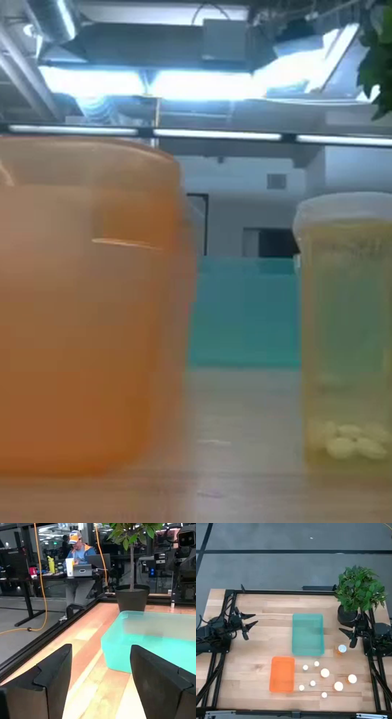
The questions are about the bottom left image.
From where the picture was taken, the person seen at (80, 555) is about 243.8 cm away.
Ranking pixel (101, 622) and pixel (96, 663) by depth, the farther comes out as pixel (101, 622).
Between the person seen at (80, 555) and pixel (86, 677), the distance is 233.4 cm.
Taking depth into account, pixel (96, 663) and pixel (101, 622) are 22.6 cm apart.
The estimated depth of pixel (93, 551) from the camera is 251.0 cm.
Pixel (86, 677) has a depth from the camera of 34.9 cm.
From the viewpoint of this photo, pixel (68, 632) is 54.7 cm away.
